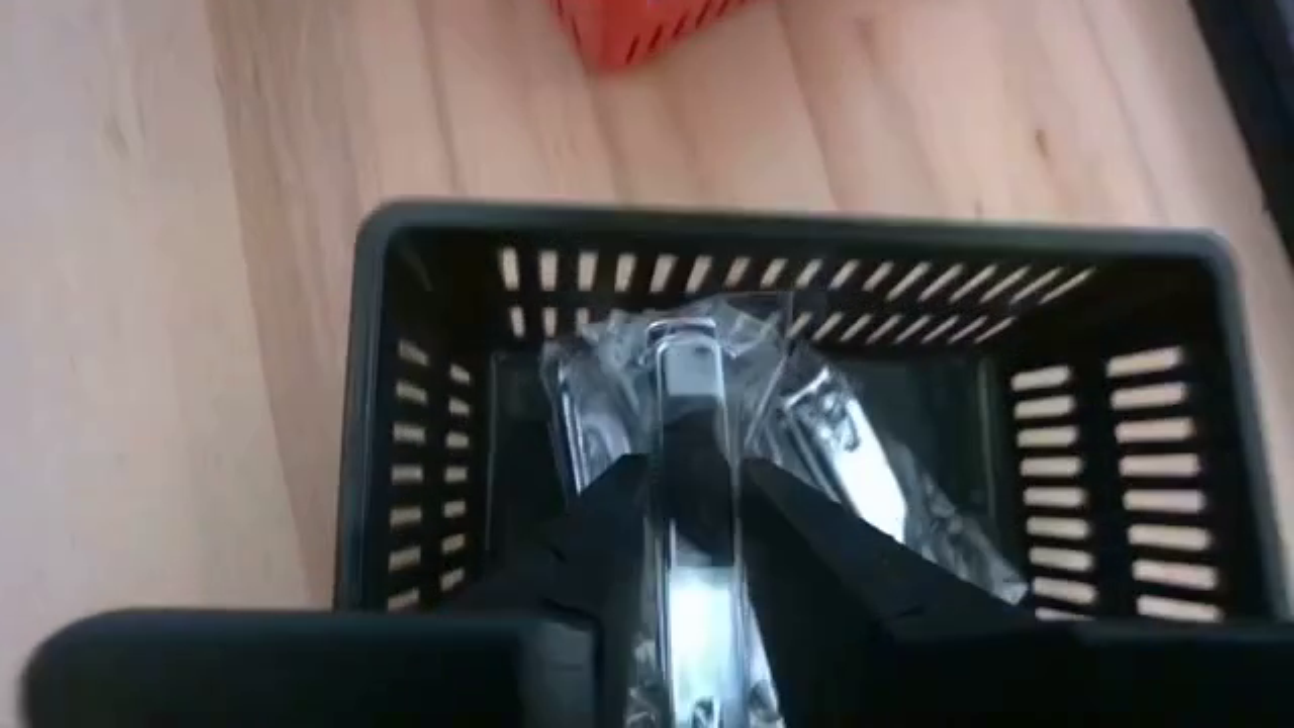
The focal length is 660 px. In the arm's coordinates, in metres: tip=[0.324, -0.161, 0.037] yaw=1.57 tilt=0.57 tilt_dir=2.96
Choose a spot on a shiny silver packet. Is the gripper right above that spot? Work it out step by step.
Shiny silver packet: at (688, 437)
Where the gripper would land: (705, 480)
Gap right in the picture: about -0.004 m
Gap up in the picture: about 0.006 m
Picture right, in the arm's axes = (cos(yaw), sin(yaw)) = (cos(1.57), sin(1.57)) = (0.001, 1.000)
Picture up, in the arm's axes = (-sin(yaw), cos(yaw)) = (-1.000, 0.001)
Move = gap right * picture right + gap up * picture up = -0.004 * (0.001, 1.000) + 0.006 * (-1.000, 0.001) = (-0.006, -0.004) m
New position = tip + move = (0.324, -0.161) + (-0.006, -0.004) = (0.318, -0.165) m
Distance to move = sqrt((-0.006)^2 + (-0.004)^2) = 0.007 m
Lined up (within 0.02 m)? 0.007 < 0.02, so yes
